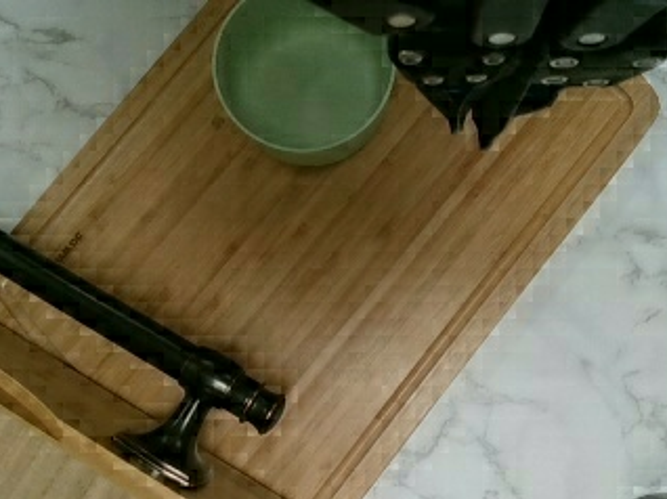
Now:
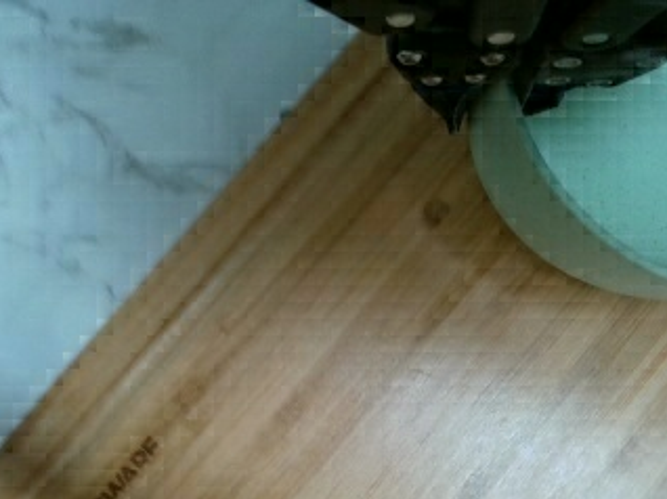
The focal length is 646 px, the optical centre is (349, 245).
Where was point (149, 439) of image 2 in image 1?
[78, 233]
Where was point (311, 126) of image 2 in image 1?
[156, 82]
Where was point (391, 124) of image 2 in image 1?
[196, 81]
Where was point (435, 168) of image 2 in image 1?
[217, 102]
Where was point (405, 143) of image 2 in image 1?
[203, 90]
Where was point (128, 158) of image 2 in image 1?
[65, 101]
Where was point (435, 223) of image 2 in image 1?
[217, 127]
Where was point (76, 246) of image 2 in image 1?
[39, 147]
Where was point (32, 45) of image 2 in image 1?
[11, 42]
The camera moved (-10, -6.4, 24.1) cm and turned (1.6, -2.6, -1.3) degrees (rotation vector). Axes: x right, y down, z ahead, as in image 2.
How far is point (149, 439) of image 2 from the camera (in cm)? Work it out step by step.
Same point in image 1: (78, 233)
Lens distortion: small
Without the rotation = (78, 233) rotated by (-1.6, 2.6, 1.3) degrees = (112, 245)
Parallax in y = 245 - 439 = -194 px
Pixels from centre = 245 - 245 = 0 px
Depth = (focal length * move down - pixels from centre * move ahead) / parallax = (646 * (-6.4) - 0 * 24.1) / (-194) = (-4134.4 - 0) / (-194) = -4134.4 / (-194) = 21.3 cm
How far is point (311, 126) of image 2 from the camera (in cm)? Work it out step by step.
Same point in image 1: (156, 82)
Lens distortion: small
Without the rotation = (156, 82) rotated by (-1.6, 2.6, 1.3) degrees = (192, 99)
Parallax in x = 192 - 311 = -119 px
Pixels from centre = 192 - 349 = -157 px
Depth = (focal length * move right - pixels from centre * move ahead) / parallax = (646 * (-10) - (-157) * 24.1) / (-119) = (-6460 - (-3783.7)) / (-119) = -2676.3 / (-119) = 22.5 cm
